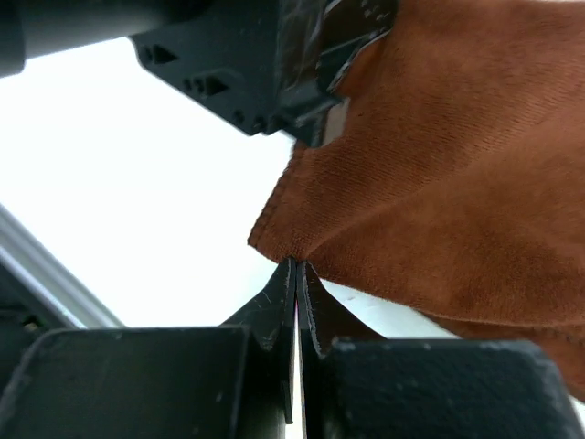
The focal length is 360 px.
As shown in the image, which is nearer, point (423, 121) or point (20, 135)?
point (423, 121)

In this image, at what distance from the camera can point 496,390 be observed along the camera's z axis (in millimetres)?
31

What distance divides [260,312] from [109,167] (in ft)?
0.612

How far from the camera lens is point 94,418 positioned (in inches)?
1.16

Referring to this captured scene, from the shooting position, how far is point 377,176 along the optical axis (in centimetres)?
14.2

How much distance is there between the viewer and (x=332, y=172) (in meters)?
0.147

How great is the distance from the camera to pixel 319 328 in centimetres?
7.9

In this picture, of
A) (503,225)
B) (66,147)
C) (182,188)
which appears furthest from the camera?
(66,147)

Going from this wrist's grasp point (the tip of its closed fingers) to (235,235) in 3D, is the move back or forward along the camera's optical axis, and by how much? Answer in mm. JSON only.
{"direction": "forward", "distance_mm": 59}

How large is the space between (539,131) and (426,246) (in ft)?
0.206

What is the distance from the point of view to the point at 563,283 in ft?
0.474

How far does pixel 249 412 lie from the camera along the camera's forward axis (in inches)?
1.60

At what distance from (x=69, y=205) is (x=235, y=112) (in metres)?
0.220

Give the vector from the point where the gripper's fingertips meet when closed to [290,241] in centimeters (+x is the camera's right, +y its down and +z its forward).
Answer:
(-0.3, -1.1, 0.9)

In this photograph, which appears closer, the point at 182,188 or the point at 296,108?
the point at 296,108

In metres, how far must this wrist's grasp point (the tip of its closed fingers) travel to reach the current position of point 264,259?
0.059

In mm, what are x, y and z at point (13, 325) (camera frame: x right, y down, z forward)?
(-206, 72, 256)

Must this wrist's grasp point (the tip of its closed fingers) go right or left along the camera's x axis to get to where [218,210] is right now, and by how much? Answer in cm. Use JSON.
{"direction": "left", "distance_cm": 4.5}

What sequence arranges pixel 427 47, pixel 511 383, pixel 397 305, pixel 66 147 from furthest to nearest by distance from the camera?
pixel 66 147 → pixel 397 305 → pixel 427 47 → pixel 511 383

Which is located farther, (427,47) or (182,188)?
(182,188)

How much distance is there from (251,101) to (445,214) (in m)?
0.113

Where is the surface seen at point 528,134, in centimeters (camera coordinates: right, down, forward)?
(8.9, -3.5, 13.8)

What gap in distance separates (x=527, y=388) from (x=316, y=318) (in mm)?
58

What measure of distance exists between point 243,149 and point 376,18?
94 mm

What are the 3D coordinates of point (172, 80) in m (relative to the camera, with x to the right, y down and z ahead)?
(-0.032, -0.036, 0.088)

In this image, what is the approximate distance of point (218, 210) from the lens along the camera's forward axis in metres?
0.209

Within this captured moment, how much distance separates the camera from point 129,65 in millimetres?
206
